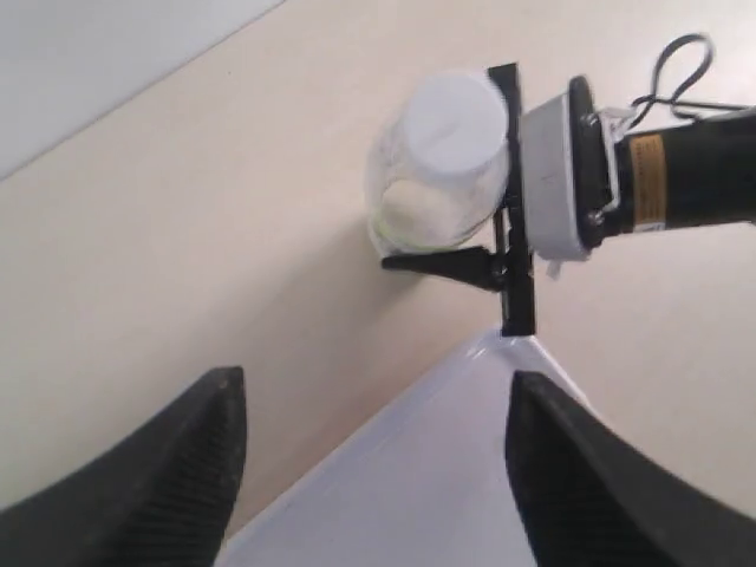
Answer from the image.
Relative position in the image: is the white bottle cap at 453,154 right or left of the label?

Left

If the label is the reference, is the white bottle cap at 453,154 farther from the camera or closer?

Closer

